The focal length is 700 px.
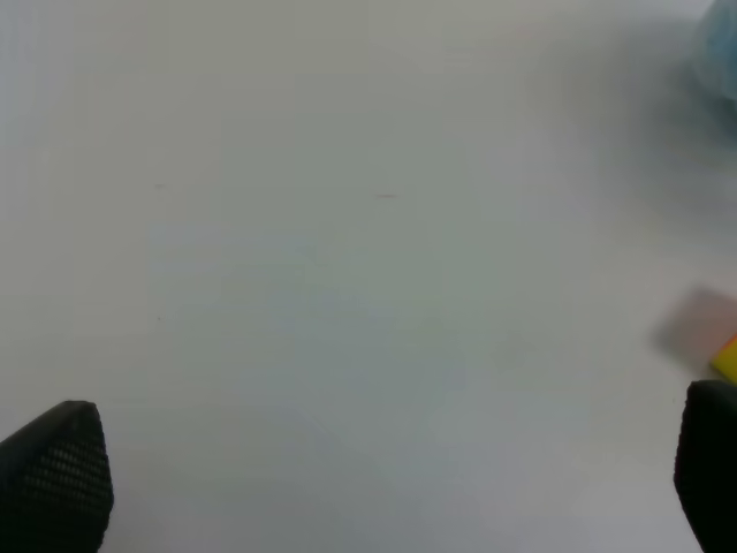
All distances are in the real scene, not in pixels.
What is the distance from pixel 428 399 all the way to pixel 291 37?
30.2 cm

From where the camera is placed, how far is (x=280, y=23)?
537 mm

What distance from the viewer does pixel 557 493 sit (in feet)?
1.170

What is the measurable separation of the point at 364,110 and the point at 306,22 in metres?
0.100

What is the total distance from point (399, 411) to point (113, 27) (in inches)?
14.28

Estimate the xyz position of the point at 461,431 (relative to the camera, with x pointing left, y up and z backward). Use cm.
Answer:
(-4.7, -8.1, -37.1)

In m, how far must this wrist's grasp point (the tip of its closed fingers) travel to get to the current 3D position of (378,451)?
0.251

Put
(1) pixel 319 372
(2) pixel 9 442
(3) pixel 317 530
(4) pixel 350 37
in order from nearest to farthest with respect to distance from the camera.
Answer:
(2) pixel 9 442 < (3) pixel 317 530 < (1) pixel 319 372 < (4) pixel 350 37

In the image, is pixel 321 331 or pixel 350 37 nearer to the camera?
pixel 321 331

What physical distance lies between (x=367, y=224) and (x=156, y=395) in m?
0.162

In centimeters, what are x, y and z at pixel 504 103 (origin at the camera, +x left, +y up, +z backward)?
(-9.5, 12.5, -50.2)

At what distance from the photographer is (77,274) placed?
1.352 ft

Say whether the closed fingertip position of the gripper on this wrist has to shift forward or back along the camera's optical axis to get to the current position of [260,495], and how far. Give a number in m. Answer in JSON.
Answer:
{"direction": "forward", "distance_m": 0.230}

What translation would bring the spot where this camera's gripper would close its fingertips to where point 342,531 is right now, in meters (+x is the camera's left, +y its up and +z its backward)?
(0.018, -0.095, -0.222)

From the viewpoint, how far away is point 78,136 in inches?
18.44

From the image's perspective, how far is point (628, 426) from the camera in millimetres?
377

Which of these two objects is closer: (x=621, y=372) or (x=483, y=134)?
(x=621, y=372)

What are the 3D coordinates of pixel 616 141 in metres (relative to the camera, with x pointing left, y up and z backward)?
(-0.168, 0.094, -0.487)

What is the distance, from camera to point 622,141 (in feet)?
1.599

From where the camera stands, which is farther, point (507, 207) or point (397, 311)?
point (507, 207)

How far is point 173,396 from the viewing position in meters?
0.375

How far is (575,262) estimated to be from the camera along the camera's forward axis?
0.432 m

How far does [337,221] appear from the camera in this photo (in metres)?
0.441

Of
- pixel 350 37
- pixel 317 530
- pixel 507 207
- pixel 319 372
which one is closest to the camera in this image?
pixel 317 530

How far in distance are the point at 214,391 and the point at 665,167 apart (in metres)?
0.327

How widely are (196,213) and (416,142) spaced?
154mm

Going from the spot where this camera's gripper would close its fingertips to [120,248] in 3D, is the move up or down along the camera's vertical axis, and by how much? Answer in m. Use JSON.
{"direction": "up", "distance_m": 0.046}
